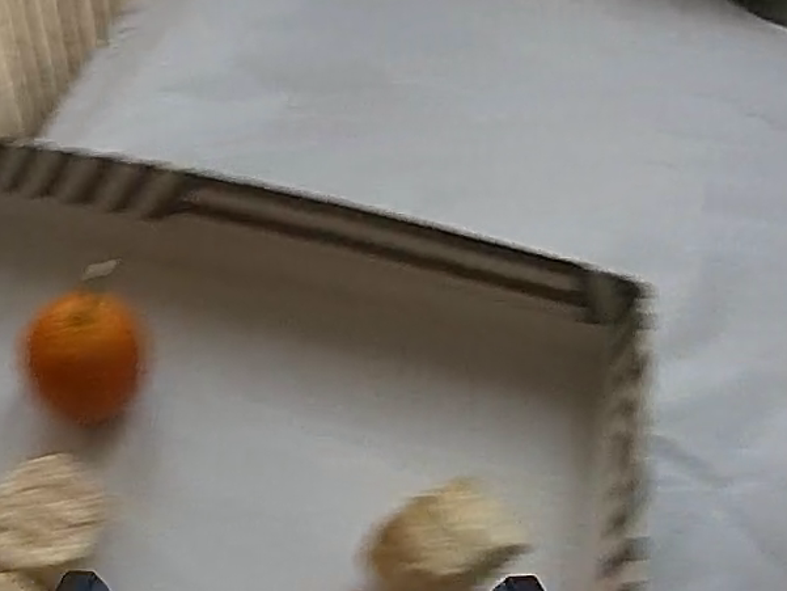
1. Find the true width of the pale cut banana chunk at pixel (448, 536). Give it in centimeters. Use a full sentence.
The pale cut banana chunk at pixel (448, 536) measures 3.1 centimeters across.
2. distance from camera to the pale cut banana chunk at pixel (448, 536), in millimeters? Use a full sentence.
The pale cut banana chunk at pixel (448, 536) is at a depth of 162 millimeters.
